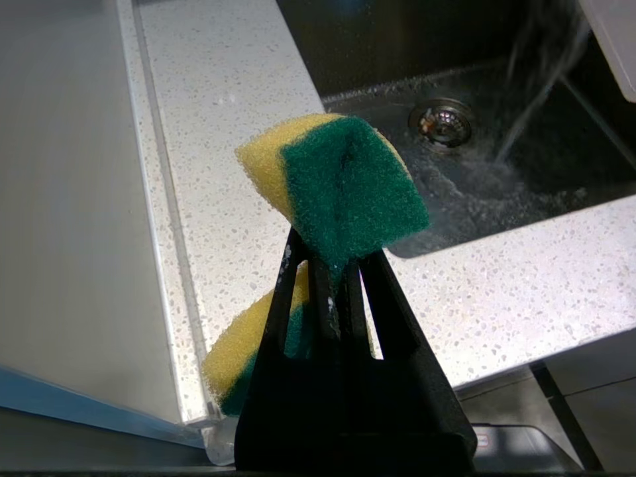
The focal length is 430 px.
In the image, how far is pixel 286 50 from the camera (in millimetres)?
461

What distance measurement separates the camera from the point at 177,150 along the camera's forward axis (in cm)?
39.0

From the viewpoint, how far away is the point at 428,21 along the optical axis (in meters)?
0.661

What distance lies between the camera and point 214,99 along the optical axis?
1.388 feet

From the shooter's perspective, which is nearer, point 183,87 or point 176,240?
point 176,240

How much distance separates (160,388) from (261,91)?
12.12 inches

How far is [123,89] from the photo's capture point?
34.4cm

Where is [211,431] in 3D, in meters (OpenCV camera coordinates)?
(-0.070, 0.126, 0.273)

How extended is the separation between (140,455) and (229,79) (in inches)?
14.02

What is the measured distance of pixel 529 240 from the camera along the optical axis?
0.358m

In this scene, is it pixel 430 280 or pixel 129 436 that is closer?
pixel 129 436

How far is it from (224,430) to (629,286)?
32.2cm

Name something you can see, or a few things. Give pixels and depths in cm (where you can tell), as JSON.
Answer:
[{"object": "yellow-and-green sponge", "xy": [344, 185]}, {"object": "countertop", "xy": [225, 99], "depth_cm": 42.4}]

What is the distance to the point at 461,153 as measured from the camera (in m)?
0.655

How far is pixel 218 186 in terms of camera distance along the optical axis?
1.223 ft

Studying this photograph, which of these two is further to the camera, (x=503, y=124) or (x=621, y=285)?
(x=503, y=124)

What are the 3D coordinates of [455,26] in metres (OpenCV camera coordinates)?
(0.213, -0.331, 0.684)

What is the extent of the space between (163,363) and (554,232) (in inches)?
12.49
